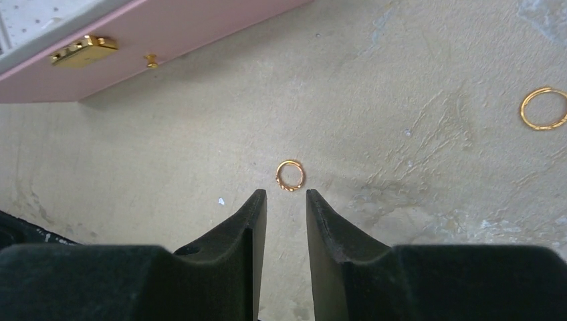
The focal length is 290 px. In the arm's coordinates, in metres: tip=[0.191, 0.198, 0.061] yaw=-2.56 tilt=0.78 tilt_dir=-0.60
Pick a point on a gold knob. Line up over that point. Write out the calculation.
Gold knob: pixel (152, 65)
Going straight down, the gripper lands at: (313, 174)
Gap right in the picture ≈ -0.105 m
Gap up in the picture ≈ 0.074 m
Picture right, in the arm's axes = (cos(yaw), sin(yaw)) = (cos(-2.56), sin(-2.56)) = (-0.836, -0.549)
Picture up, in the arm's axes = (-sin(yaw), cos(yaw)) = (0.549, -0.836)
Move = gap right × picture right + gap up × picture up = -0.105 × (-0.836, -0.549) + 0.074 × (0.549, -0.836) = (0.128, -0.004) m
Goal = tip + move = (0.191, 0.198) + (0.128, -0.004) = (0.319, 0.194) m
Length of the move = √(0.128² + (-0.004)²) = 0.128 m
Lined up already (within 0.02 m)? 0.128 ≥ 0.02, so no
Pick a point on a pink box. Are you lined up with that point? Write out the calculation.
Pink box: pixel (164, 28)
Going straight down, the gripper lands at: (313, 174)
Gap right in the picture ≈ -0.070 m
Gap up in the picture ≈ 0.087 m
Picture right, in the arm's axes = (cos(yaw), sin(yaw)) = (cos(-2.56), sin(-2.56)) = (-0.836, -0.549)
Picture up, in the arm's axes = (-sin(yaw), cos(yaw)) = (0.549, -0.836)
Move = gap right × picture right + gap up × picture up = -0.070 × (-0.836, -0.549) + 0.087 × (0.549, -0.836) = (0.106, -0.034) m
Goal = tip + move = (0.191, 0.198) + (0.106, -0.034) = (0.297, 0.164) m
Length of the move = √(0.106² + (-0.034)²) = 0.111 m
Lined up (within 0.02 m)? 0.111 ≥ 0.02, so no
